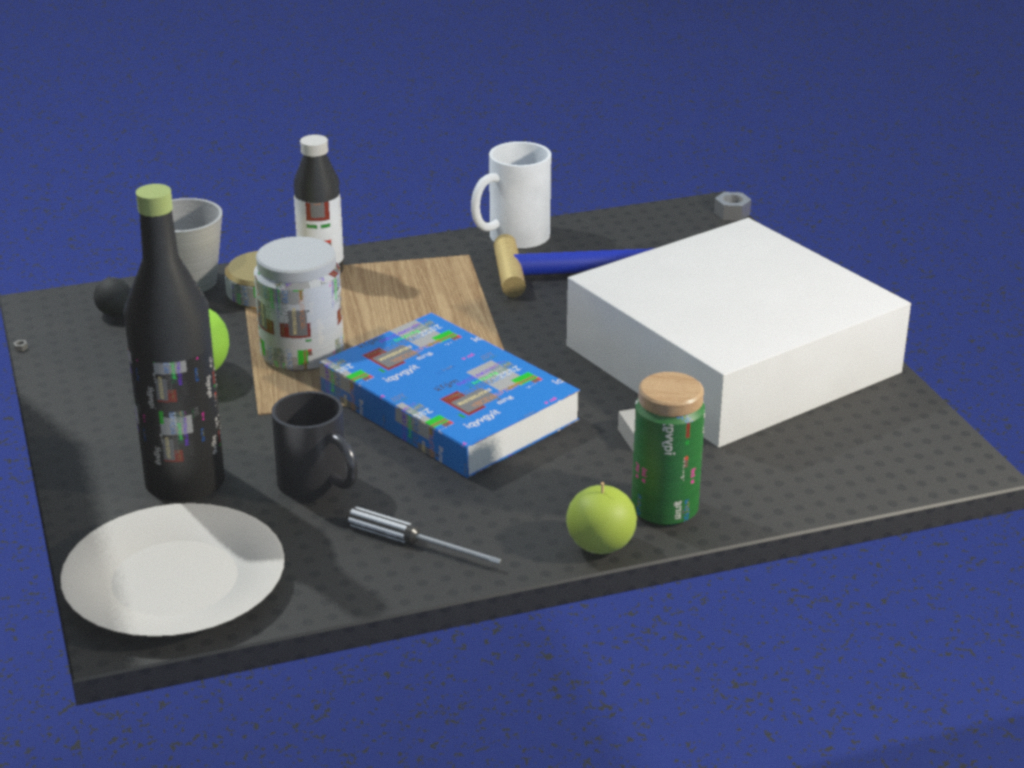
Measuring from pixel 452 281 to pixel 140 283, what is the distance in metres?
0.54

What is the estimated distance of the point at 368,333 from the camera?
1.95m

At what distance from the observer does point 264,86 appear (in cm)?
450.9

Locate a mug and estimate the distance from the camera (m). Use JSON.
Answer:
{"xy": [311, 446], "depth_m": 1.650}

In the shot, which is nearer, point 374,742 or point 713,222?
point 713,222

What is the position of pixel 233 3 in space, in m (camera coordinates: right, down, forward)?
(-0.787, -1.076, 5.057)

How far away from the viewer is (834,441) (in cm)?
177.0

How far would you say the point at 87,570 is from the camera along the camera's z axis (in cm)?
156.5

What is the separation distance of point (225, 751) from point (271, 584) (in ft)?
3.10

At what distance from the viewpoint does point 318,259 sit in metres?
1.84

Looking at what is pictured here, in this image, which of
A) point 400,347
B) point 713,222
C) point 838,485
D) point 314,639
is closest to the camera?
point 314,639

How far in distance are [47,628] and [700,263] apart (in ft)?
4.08

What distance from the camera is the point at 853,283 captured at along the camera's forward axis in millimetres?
1880

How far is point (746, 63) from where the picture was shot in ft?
15.28

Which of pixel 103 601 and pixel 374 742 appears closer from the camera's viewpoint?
pixel 103 601

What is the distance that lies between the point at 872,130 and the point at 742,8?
0.91 metres

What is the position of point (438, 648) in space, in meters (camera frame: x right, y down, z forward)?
(-0.107, 0.385, 2.601)

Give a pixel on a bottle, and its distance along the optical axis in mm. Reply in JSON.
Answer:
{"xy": [171, 363], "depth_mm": 1602}

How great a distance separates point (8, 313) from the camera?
2.00 metres
